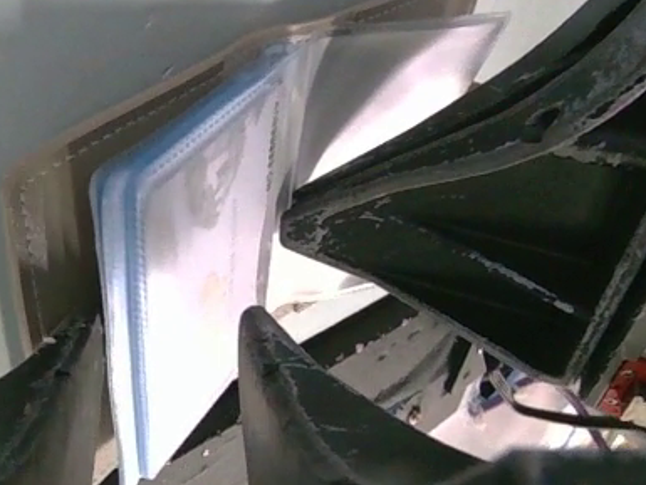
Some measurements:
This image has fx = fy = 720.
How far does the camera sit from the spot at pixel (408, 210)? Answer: ~18.2 centimetres
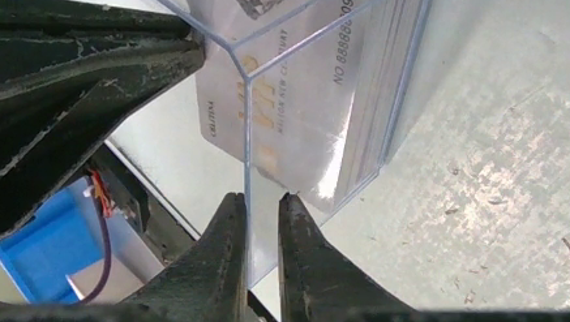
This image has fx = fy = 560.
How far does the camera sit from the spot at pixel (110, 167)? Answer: ~46.1 centimetres
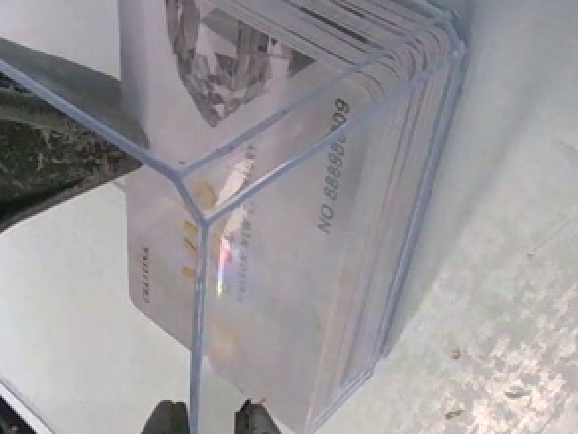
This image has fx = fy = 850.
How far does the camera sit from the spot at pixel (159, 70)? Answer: ~15.1 centimetres
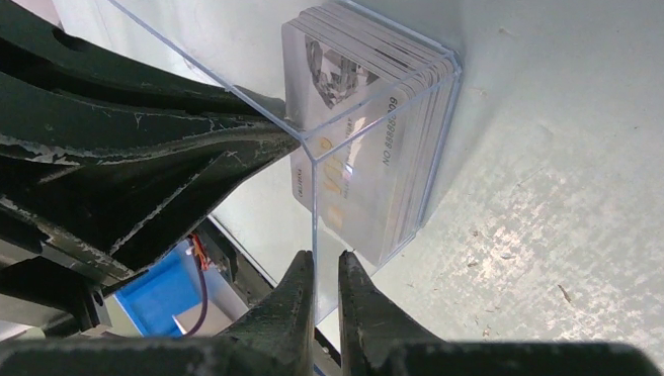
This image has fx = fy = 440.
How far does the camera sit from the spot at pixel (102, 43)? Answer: ~43.4 centimetres
